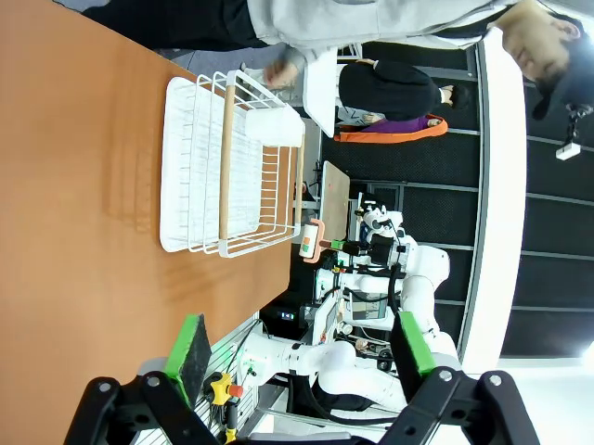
**please estimate depth for the spot at (511, 186)**
2.98 m

**Would you say the spot at (154, 309) is behind the spot at (550, 121), depth-wise, from the camera's view? Return a boolean.**
false

**In this picture, how far from the camera is the spot at (580, 325)?**
2.87 m

**If you measured from the camera, would the spot at (177, 297) or the spot at (469, 189) be closer?**
the spot at (177, 297)

**Find the depth of the spot at (453, 70).**
3.26 m

**The spot at (550, 121) and the spot at (469, 189): distance?**
1.31 m

**how far is the spot at (177, 297) from the spot at (580, 325) in real life**
4.40 m

